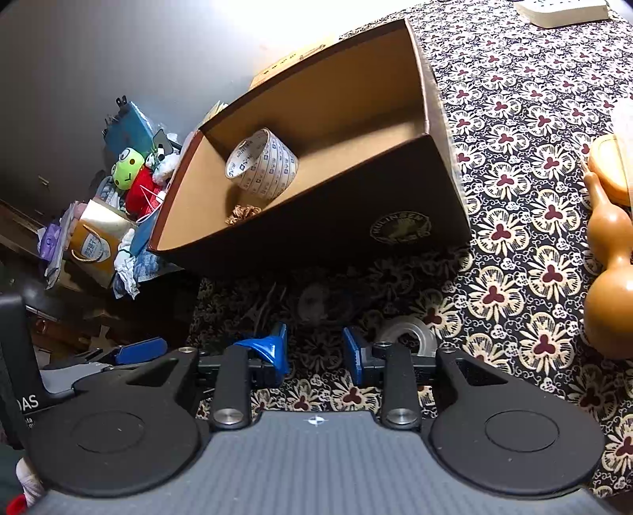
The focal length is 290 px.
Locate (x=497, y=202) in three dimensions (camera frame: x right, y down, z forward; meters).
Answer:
(0.144, -0.046, 0.203)

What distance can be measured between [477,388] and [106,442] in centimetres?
8.5

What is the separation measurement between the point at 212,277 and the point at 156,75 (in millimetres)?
686

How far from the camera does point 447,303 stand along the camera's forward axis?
0.198 meters

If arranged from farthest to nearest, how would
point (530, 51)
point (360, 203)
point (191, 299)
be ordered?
point (191, 299) > point (530, 51) > point (360, 203)

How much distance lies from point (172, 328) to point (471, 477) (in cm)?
133.6

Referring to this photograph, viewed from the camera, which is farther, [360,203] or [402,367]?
[360,203]

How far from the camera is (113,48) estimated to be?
1.665ft

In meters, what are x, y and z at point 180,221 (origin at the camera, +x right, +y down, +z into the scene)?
(-0.171, -0.047, 0.336)

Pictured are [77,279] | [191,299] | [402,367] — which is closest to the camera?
[402,367]

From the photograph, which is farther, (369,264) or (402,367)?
(369,264)

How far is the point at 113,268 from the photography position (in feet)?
2.466

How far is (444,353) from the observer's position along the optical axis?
0.084 m

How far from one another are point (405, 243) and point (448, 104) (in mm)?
187

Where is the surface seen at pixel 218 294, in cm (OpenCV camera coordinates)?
(-12.7, 4.5, 35.9)

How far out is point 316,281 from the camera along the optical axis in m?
0.275

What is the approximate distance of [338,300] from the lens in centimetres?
24.1

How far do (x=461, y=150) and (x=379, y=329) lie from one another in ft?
0.589

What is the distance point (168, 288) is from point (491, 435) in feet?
4.266

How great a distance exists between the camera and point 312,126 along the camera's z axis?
35.6 centimetres

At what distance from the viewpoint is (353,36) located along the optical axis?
0.771ft

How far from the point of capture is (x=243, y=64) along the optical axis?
0.610 metres

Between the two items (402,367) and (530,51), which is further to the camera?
(530,51)
